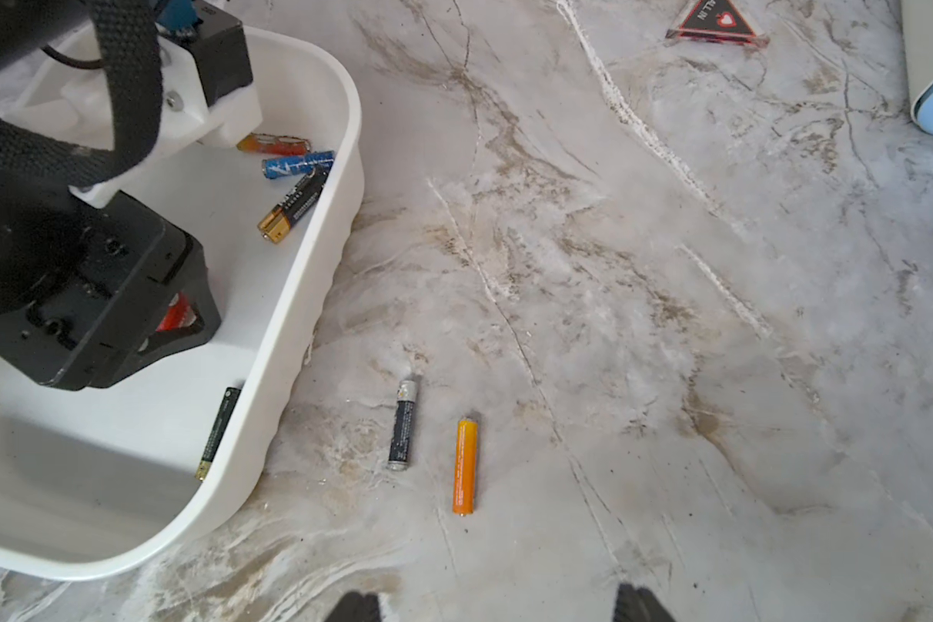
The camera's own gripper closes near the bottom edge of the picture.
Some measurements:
Prompt: If the end effector wanted to touch the blue battery near (276, 165), how should it shift along each of its own axes?
A: right 5.3 inches, up 1.1 inches, forward 9.8 inches B: left 5.3 inches, up 1.1 inches, forward 9.8 inches C: right 5.3 inches, down 1.1 inches, forward 9.8 inches D: left 5.3 inches, down 1.1 inches, forward 9.8 inches
Response: B

Prompt: How far to the side of the end effector does the white storage box near (45, 483) lie?
A: right 8.9 inches B: left 8.9 inches
Response: B

Prompt: Say the depth of the white storage box near (45, 483).
A: 10.0 inches B: 14.8 inches C: 21.8 inches
Response: A

Prompt: Tool tip moves 10 inches along its heading. Still short of the orange battery near (466, 450) afterwards?
A: No B: Yes
Response: A

